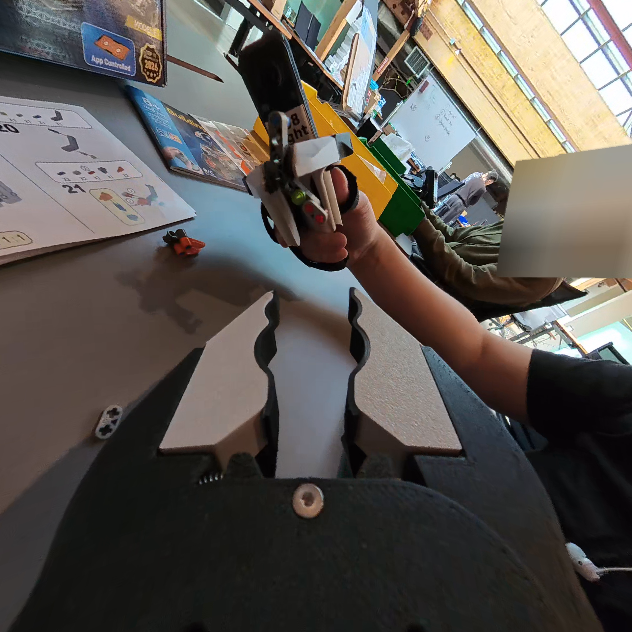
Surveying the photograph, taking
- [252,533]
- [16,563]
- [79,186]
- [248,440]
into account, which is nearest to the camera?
[252,533]

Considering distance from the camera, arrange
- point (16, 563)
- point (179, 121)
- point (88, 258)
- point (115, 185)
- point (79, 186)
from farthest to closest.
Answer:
point (179, 121) > point (115, 185) > point (79, 186) > point (88, 258) > point (16, 563)

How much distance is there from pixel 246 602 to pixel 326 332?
25.1cm

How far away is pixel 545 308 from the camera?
4.255 metres

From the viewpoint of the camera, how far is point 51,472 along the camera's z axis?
108 mm

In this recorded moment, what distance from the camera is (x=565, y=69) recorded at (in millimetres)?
4225

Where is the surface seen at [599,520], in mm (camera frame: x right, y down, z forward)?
(248, 178, 231)

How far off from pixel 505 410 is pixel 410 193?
77.7cm

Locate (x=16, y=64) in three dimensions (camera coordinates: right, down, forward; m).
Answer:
(-0.237, -0.199, 0.209)

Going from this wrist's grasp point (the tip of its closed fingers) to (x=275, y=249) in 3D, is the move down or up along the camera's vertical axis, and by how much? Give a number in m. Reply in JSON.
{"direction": "up", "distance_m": 0.064}

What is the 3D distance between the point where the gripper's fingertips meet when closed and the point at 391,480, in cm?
11.1

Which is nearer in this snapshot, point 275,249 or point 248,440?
point 248,440

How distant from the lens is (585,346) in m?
4.577

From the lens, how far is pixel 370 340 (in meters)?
0.096

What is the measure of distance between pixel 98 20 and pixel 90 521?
360mm

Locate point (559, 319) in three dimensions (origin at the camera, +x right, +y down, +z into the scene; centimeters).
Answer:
(387.3, 5.0, 422.5)

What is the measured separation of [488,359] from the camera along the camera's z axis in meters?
0.370

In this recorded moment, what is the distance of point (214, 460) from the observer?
0.209ft

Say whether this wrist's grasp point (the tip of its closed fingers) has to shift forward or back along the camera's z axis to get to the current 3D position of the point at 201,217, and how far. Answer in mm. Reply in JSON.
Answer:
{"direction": "forward", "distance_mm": 104}

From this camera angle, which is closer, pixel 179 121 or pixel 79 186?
pixel 79 186

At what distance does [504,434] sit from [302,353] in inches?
7.47

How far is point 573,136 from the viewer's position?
4.595 m

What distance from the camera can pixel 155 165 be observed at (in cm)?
25.6

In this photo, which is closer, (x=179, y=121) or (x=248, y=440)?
(x=248, y=440)

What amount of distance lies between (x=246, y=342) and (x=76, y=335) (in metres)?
0.109

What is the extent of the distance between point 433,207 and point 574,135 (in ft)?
19.543

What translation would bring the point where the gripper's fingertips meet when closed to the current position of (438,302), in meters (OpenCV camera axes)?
(0.166, -0.003, 0.205)
